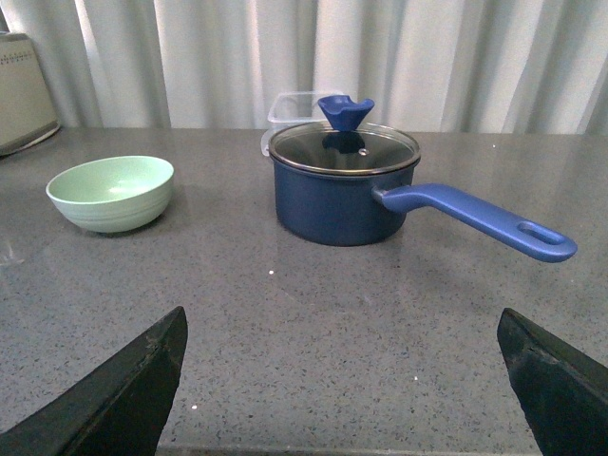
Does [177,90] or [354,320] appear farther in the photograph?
[177,90]

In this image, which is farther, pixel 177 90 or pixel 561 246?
pixel 177 90

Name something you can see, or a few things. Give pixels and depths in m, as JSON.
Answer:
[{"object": "long blue handle", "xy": [475, 218], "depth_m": 0.278}]

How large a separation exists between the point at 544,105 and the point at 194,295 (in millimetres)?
830

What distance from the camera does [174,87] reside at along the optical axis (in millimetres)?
767

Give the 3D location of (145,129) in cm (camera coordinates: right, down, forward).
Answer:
(-34.3, -22.3, 81.3)

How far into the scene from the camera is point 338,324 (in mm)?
316

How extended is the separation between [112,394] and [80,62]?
0.890 m

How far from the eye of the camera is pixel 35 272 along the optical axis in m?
0.378

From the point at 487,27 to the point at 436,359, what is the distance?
69.4 cm

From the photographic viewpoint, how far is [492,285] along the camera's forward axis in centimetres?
35.9

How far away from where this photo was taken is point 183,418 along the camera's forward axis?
0.802ft

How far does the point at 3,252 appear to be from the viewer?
409 millimetres

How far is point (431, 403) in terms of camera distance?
25.3 centimetres

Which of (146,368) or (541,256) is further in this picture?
(541,256)

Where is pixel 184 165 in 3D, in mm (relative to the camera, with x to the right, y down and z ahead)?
(-200, -112, 631)

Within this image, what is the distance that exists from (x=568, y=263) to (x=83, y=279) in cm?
49.1

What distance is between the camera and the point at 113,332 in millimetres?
307
